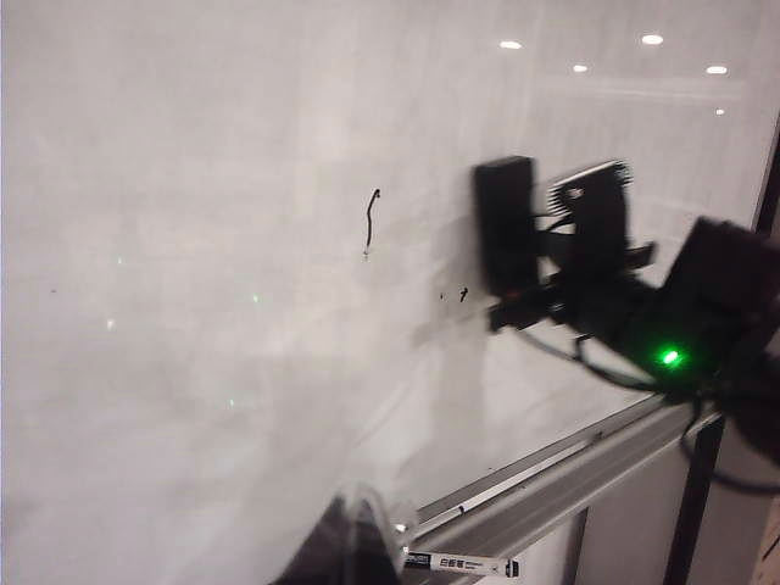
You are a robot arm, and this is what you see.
Is the black eraser at pixel 507,226 less than 80 centimetres from the gripper's fingertips?

yes

Side of the board at pixel 184,243 with respect to the end effector: left or right?

left

Am I, at my fingertips, closer than 60 centimetres to the short black stroke at pixel 369,221?

yes

